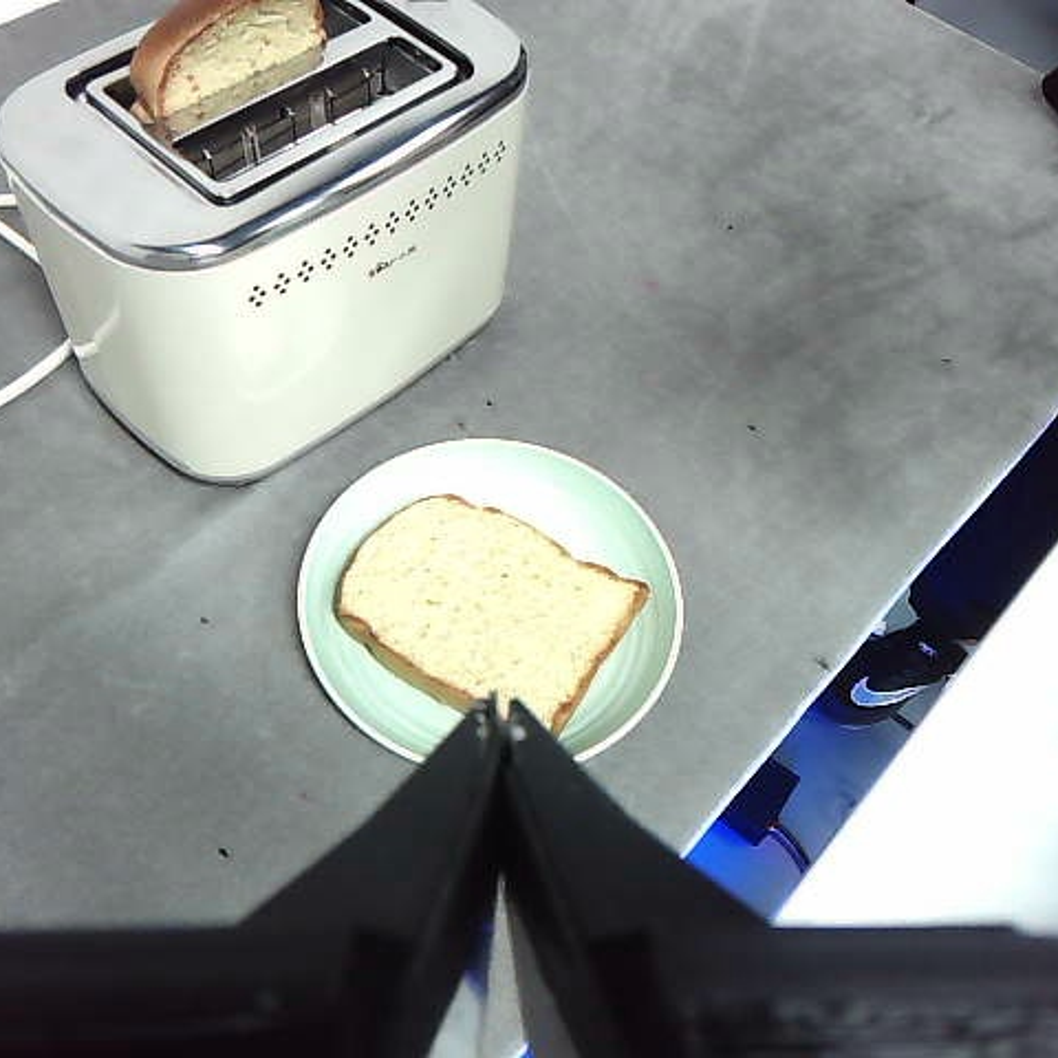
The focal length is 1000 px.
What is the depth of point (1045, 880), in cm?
48.5
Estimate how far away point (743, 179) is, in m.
0.75
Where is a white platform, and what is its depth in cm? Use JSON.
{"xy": [1019, 814], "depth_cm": 50.2}
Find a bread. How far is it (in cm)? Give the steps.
Pixel: (455, 594)
Opposite edges: (359, 548), (597, 669)
Apparent size = sqrt((597 - 359)**2 + (669 - 548)**2) = 267 px
True size ~ 14.2 cm
Depth = focal length * true size / apparent size = 1000 * 14.2 / 267 = 53.2 cm
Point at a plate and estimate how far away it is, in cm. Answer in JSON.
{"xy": [543, 486], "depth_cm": 58.2}
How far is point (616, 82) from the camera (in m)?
0.81
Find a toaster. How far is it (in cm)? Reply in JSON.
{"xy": [265, 270], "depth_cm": 44.6}
